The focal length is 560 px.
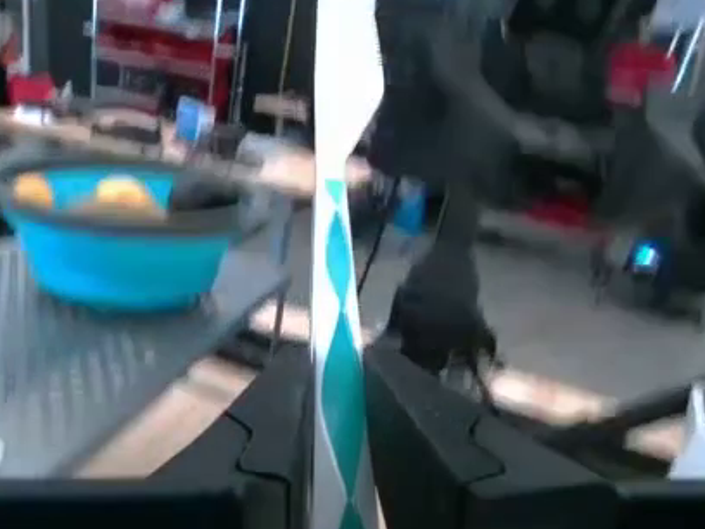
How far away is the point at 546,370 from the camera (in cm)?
261.8

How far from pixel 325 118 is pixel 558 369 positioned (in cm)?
272.7

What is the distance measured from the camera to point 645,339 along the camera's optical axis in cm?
312.2

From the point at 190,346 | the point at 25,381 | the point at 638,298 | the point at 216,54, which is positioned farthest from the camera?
the point at 216,54

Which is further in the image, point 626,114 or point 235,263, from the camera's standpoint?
point 235,263

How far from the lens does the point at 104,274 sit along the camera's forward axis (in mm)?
350

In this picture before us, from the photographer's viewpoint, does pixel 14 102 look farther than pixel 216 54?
No

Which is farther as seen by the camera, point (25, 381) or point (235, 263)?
point (235, 263)

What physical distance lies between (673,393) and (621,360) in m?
2.563

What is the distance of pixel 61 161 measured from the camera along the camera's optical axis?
43.9 centimetres

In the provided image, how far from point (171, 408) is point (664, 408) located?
1.477 feet

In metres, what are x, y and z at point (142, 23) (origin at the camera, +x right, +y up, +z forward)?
(-1.706, 1.955, 4.392)

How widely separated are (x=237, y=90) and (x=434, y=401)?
15.617 ft

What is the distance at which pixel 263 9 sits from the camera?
435.0 cm

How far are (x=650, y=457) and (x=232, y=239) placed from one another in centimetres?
47.6

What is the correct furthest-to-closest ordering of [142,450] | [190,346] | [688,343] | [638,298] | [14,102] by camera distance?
[638,298] > [688,343] > [14,102] > [142,450] > [190,346]

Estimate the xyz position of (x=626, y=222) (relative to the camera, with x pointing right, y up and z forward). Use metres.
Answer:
(0.099, 0.015, 0.217)

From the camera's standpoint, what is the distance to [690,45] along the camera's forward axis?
3.597 meters

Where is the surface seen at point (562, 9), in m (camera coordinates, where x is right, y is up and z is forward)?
(0.084, 0.104, 0.240)

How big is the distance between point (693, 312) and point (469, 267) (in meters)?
3.500

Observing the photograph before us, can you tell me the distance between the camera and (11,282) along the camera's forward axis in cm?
38.6

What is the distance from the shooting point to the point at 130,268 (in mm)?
350

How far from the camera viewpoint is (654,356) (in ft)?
9.635
